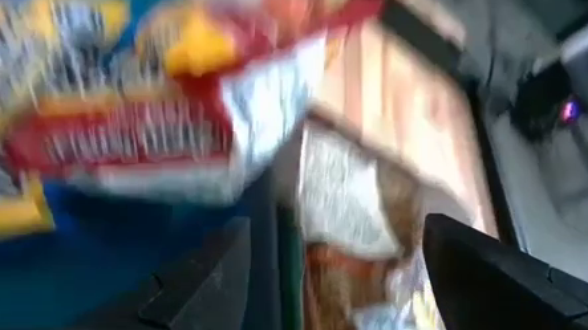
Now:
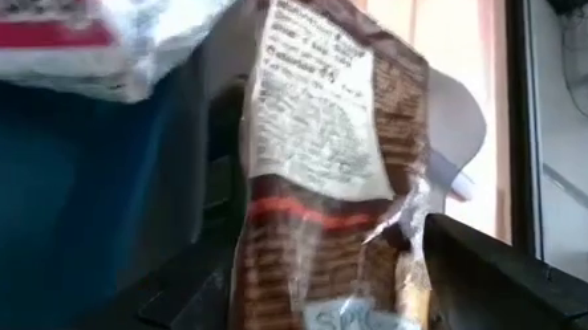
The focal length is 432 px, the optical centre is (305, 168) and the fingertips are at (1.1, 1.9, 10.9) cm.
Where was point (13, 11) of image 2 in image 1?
[161, 148]
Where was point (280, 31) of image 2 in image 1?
[311, 153]
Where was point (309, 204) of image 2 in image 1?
[345, 259]
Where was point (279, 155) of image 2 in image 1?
[322, 229]
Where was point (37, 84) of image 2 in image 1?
[161, 199]
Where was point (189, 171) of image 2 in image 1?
[266, 246]
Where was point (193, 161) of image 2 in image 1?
[269, 237]
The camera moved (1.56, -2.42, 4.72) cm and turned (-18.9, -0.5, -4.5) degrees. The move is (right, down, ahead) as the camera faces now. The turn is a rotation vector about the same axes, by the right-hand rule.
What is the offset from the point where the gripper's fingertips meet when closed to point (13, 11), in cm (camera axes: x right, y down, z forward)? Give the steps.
In image 1: (161, 148)
Lens distortion: small
Without the rotation = (161, 148) rotated by (18.9, 0.5, 4.5) degrees = (162, -15)
Shift in x = 162 - 13 = 149 px
Pixels from centre = 162 - 305 = -143 px
Depth = (focal length × move right - pixels from centre × move ahead) / shift = (432 × 1.56 - (-143) × 4.72) / 149 = (673.92 - (-674.96)) / 149 = 1348.88 / 149 = 9.1 cm
Right of the camera = (x - centre x) × depth / focal length = (13 - 305) × 9.1 / 432 = -6.2 cm
Down from the camera = (y - centre y) × depth / focal length = (11 - 168) × 9.1 / 432 = -3.3 cm
Offset = (right, down, depth) - fingertips = (-6.2, -3.3, 9.1) - (1.1, 1.9, 10.9) = (-7.3, -5.2, -1.8) cm
Between the fingers? no
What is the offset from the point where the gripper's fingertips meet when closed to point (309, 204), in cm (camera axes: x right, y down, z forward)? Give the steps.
In image 1: (345, 259)
Lens distortion: small
Without the rotation = (345, 259) rotated by (18.9, 0.5, 4.5) degrees = (347, 118)
Shift in y = 118 - 204 = -86 px
Pixels from centre = 118 - 168 = -50 px
Depth = (focal length × move down - pixels from centre × move ahead) / shift = (432 × (-2.42) - (-50) × 4.72) / (-86) = (-1045.44 - (-236)) / (-86) = -809.44 / (-86) = 9.4 cm
Right of the camera = (x - centre x) × depth / focal length = (309 - 305) × 9.4 / 432 = 0.1 cm
Down from the camera = (y - centre y) × depth / focal length = (204 - 168) × 9.4 / 432 = 0.8 cm
Offset = (right, down, depth) - fingertips = (0.1, 0.8, 9.4) - (1.1, 1.9, 10.9) = (-1.0, -1.1, -1.5) cm
Between the fingers? maybe
